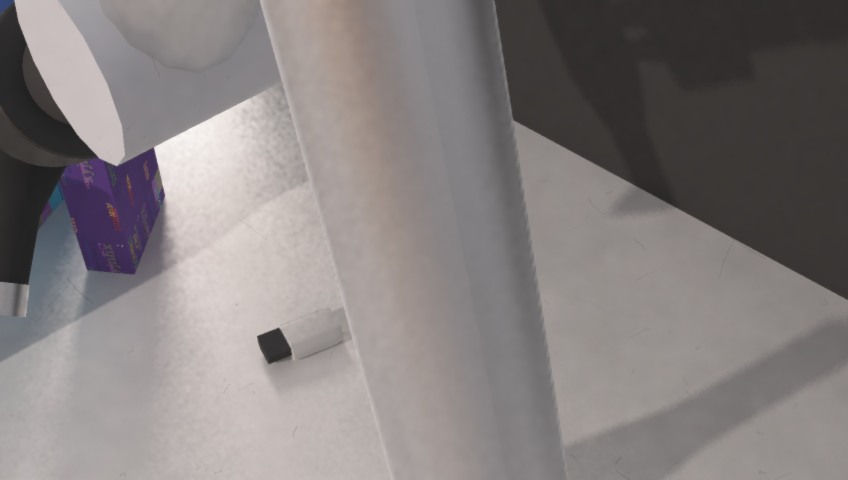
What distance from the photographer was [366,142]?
306 millimetres

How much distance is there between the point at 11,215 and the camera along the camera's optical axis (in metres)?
0.640

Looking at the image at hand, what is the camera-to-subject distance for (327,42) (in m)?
0.292

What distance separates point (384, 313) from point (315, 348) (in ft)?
1.825

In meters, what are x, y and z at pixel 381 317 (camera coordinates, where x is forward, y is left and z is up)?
(0.342, 0.012, -0.021)

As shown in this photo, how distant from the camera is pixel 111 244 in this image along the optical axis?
928 mm

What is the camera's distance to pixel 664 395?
869 millimetres

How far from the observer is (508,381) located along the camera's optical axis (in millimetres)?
358

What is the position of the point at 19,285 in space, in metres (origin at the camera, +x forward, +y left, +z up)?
(0.644, 0.211, -0.024)

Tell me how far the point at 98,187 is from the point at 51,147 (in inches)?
13.07

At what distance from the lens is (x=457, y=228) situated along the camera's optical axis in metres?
0.322

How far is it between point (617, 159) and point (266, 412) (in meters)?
0.358

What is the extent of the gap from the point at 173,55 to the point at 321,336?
48.9 cm

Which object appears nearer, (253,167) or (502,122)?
(502,122)

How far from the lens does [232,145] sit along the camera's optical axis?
105.1cm

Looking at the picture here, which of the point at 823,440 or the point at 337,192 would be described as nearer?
the point at 337,192

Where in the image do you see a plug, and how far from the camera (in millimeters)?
(301, 336), 886 millimeters
